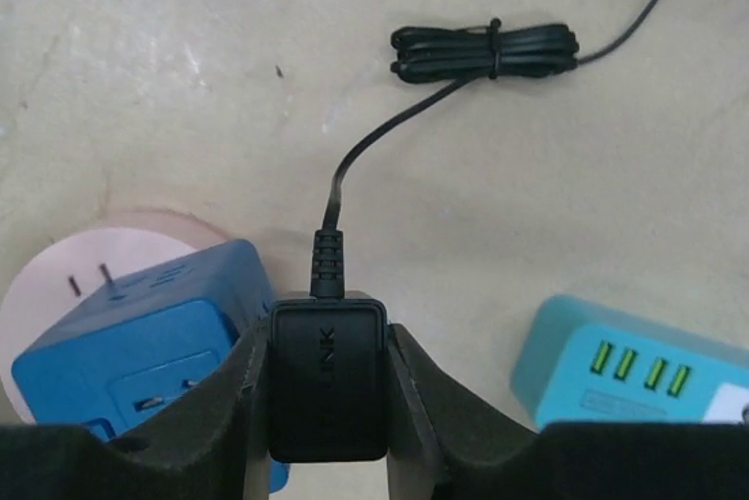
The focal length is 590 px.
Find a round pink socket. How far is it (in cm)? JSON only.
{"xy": [143, 238], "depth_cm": 21.1}
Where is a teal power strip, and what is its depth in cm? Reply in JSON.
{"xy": [609, 367], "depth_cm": 21.3}
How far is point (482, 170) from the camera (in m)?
0.23
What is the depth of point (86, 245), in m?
0.21
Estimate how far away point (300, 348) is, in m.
0.12
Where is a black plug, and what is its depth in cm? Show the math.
Position in the image: (326, 338)
Edges: (327, 299), (327, 461)
Size in the image = 461 - 299 = 162 px
Physical size ≈ 3.4 cm
Depth = focal length * physical size / size in the image = 590 * 3.4 / 162 = 12.4 cm
